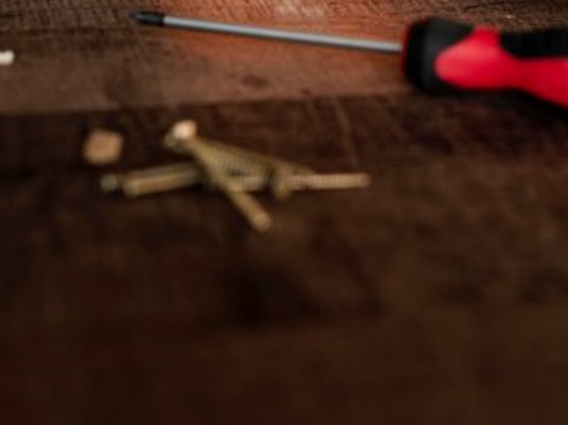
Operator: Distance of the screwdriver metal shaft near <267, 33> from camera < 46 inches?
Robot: yes
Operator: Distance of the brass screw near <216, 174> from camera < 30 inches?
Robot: yes
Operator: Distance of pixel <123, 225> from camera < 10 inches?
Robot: no
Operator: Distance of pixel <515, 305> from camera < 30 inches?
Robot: yes
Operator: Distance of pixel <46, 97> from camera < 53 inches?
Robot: yes
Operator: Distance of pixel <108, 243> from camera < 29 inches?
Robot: yes
